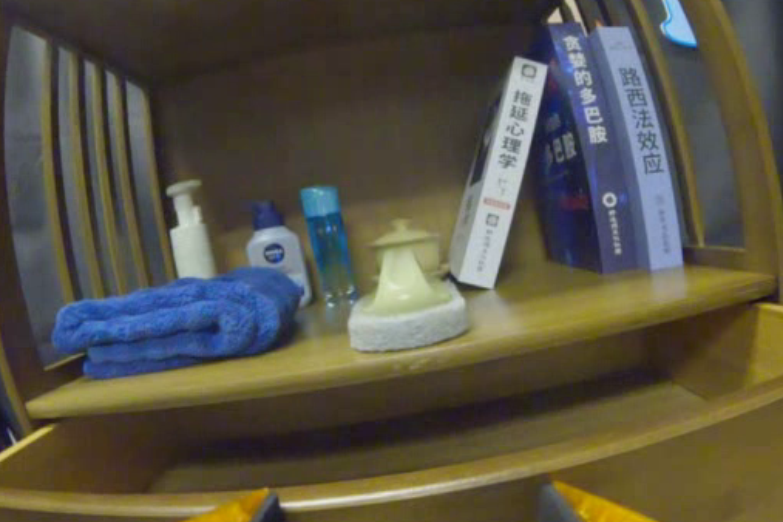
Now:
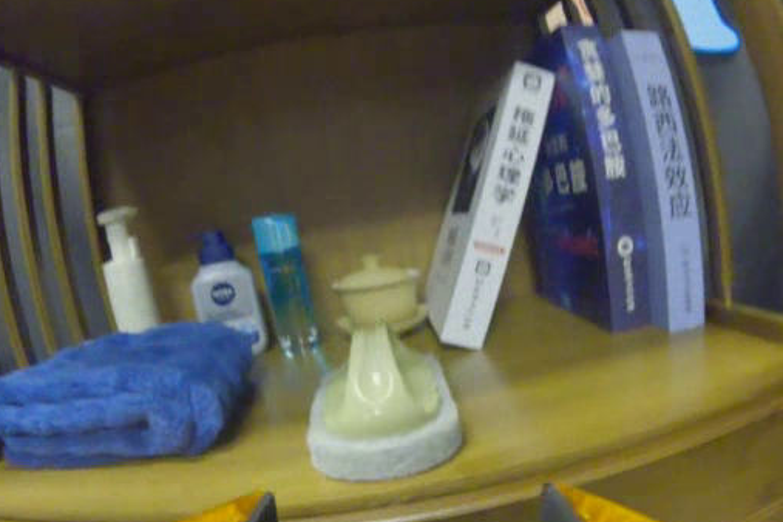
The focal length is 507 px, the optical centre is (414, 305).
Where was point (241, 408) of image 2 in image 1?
[290, 332]
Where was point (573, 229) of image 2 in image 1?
[569, 191]
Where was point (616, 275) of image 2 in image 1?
[604, 224]
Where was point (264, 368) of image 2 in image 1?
[308, 315]
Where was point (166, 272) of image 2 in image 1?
[223, 240]
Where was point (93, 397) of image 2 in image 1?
[175, 306]
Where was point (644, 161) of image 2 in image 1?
[621, 129]
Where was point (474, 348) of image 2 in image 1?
[486, 287]
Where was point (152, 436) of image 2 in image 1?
[220, 336]
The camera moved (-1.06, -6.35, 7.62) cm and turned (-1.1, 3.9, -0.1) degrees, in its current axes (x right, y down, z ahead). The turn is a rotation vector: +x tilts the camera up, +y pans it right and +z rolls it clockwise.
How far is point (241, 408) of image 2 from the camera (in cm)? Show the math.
In image 1: (290, 332)
Lens distortion: too large to triangulate
Depth by eye: about 32.3 cm
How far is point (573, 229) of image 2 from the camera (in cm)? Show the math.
In image 1: (569, 191)
Lens distortion: too large to triangulate
Depth by eye: about 38.6 cm
